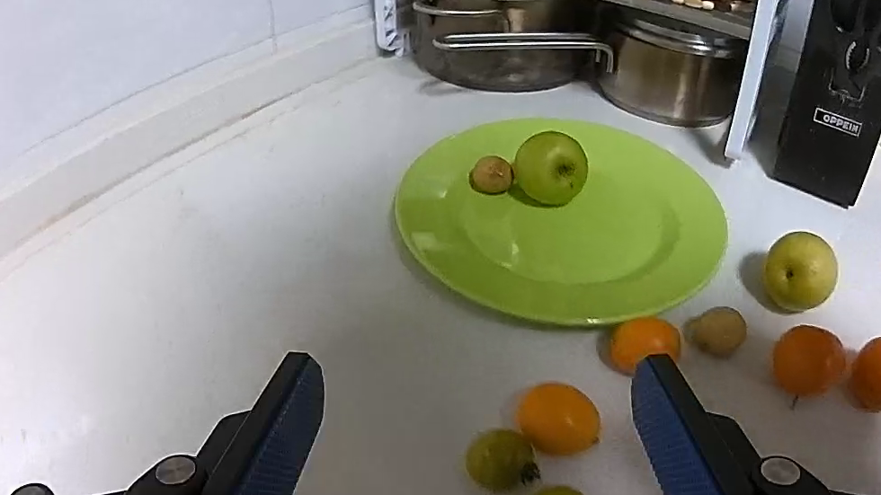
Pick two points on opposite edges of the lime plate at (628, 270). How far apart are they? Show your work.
Real size ≈ 22.3 cm
Edges: (390, 215), (729, 231)
Apparent size = √((729 − 390)² + (231 − 215)²) = 339 px
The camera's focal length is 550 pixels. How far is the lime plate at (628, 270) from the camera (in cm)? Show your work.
Distance = focal length × real size ÷ apparent size = 550 × 22.3 ÷ 339 = 36.2 cm
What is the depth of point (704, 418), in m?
0.09
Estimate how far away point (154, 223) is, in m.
0.37
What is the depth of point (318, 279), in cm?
32.8
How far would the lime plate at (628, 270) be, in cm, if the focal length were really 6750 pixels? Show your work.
Distance = focal length × real size ÷ apparent size = 6750 × 22.3 ÷ 339 = 444.0 cm
